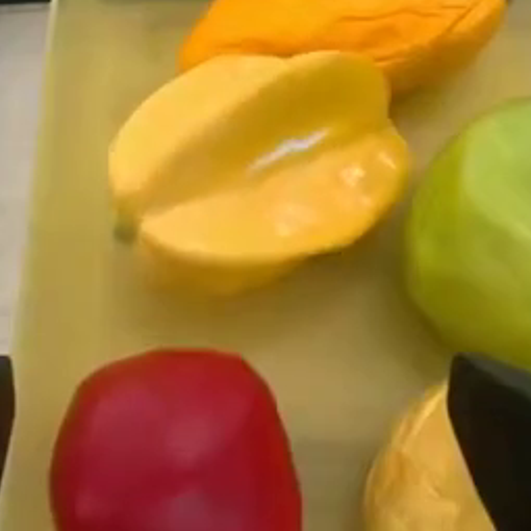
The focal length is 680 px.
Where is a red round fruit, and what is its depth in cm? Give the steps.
Location: (175, 479)
Opposite edges: (55, 512), (291, 459)
Apparent size = √((291 - 55)² + (512 - 459)²) = 242 px
Real size ≈ 5.8 cm
Depth = focal length · real size / apparent size = 680 · 5.8 / 242 = 16.3 cm
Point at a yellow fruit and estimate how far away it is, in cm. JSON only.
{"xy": [446, 511], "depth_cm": 15.2}
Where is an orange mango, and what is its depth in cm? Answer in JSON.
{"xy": [352, 1], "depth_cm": 22.3}
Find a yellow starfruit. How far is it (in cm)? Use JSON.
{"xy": [259, 167], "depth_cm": 20.0}
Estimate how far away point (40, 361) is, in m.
0.220
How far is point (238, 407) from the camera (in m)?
0.163
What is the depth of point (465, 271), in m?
0.176
